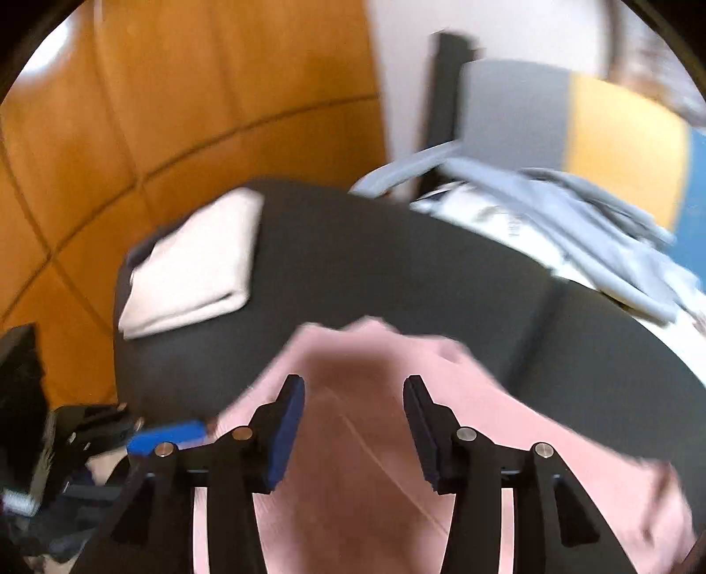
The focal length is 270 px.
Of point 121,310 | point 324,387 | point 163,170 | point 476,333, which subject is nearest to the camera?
point 324,387

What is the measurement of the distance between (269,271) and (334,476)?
277 mm

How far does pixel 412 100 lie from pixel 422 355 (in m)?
1.26

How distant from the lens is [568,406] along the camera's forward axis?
0.17 metres

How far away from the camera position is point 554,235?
0.45 m

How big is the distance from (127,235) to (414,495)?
0.91 meters

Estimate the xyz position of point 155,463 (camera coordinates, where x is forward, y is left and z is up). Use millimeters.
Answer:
(57, 60, -47)

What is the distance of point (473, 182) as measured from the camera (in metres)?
0.61

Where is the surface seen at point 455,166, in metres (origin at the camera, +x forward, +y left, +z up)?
(0.651, -0.291, 0.402)

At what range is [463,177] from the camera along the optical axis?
0.63m

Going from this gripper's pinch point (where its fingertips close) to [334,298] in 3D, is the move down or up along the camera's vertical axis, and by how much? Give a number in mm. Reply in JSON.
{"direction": "up", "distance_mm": 49}

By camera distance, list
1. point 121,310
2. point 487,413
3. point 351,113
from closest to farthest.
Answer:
point 487,413, point 121,310, point 351,113

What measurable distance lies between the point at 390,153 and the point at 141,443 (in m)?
1.51

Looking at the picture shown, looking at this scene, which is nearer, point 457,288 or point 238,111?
point 457,288

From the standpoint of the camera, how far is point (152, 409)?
0.749ft

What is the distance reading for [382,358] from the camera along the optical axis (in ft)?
0.70

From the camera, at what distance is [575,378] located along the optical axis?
188 mm

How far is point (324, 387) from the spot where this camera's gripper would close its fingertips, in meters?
0.08

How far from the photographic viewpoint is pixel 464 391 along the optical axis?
18.0cm

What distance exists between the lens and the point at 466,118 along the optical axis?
659mm

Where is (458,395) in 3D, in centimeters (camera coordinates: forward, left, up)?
(17.9, -7.7, -6.1)

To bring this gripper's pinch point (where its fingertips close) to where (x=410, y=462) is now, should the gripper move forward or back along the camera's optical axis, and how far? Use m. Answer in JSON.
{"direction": "forward", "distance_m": 0.027}

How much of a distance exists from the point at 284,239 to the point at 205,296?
163 mm

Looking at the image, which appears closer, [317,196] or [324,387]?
[324,387]

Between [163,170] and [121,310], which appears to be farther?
[163,170]

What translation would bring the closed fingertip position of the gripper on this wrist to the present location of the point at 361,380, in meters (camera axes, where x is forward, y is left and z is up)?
(0.073, -0.006, -0.017)

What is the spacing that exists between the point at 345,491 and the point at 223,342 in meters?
0.21
